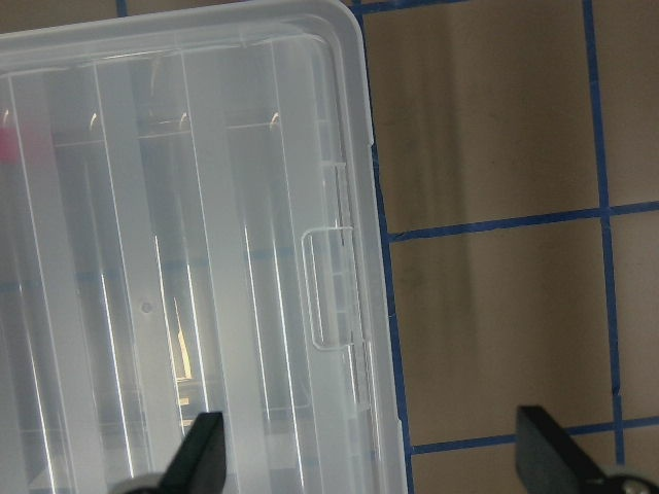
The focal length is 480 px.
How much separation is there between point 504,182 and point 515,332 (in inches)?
6.49

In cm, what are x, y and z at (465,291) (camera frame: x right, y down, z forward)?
(14.2, 5.2, 51.8)

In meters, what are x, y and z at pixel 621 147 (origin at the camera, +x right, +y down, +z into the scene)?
(0.303, -0.102, 0.504)

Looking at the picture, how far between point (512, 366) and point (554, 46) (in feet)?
1.13

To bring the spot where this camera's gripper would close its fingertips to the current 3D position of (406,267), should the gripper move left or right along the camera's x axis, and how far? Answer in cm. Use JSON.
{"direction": "right", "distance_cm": 6.5}

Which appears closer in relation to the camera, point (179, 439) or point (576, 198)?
point (179, 439)

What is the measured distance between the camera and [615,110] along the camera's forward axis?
50.0cm

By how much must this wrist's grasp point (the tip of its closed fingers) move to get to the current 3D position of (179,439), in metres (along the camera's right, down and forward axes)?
(-0.159, 0.127, 0.292)

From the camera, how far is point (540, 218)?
511mm

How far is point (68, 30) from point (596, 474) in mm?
394

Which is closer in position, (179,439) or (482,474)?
(179,439)

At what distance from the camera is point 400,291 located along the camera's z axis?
517 millimetres

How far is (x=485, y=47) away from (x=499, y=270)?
235mm

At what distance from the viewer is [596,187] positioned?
0.51 m

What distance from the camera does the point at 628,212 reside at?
20.07 inches

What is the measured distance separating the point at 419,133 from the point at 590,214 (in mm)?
204

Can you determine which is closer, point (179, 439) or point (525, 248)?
point (179, 439)

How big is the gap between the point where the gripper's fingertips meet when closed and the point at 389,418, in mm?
242

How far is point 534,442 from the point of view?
13.2cm

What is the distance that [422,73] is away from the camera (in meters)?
0.50

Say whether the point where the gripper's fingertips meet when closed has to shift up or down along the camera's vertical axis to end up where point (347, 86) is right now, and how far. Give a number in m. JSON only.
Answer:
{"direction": "up", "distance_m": 0.169}

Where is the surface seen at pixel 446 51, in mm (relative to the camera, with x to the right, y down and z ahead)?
(115, -200, 495)

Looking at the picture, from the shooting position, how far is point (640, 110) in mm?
500

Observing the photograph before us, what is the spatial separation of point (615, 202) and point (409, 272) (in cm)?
23.3

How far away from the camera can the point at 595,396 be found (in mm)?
528
